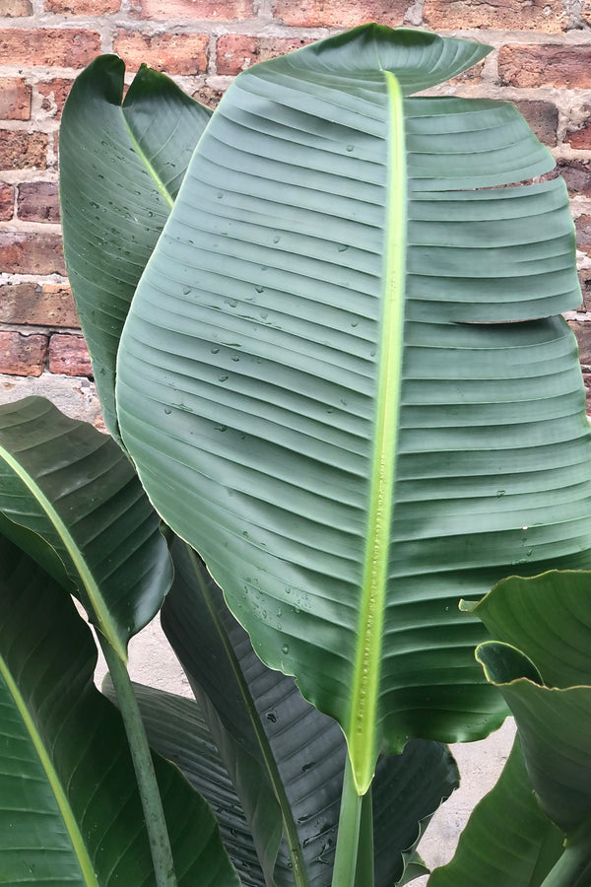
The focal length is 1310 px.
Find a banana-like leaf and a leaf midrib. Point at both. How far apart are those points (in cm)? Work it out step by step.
Banana-like leaf: pixel (118, 194), depth ≈ 152.5 cm
Leaf midrib: pixel (382, 460), depth ≈ 120.1 cm
Gap in the image plane ≈ 41.9 cm
Depth gap = 152.5 - 120.1 = 32.4 cm
Straight-line distance = √(gap in the image plane² + depth gap²) = √(41.9² + 32.4²) = 53.0 cm
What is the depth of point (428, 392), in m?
1.216
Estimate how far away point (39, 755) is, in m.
1.308
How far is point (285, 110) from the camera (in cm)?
128.7
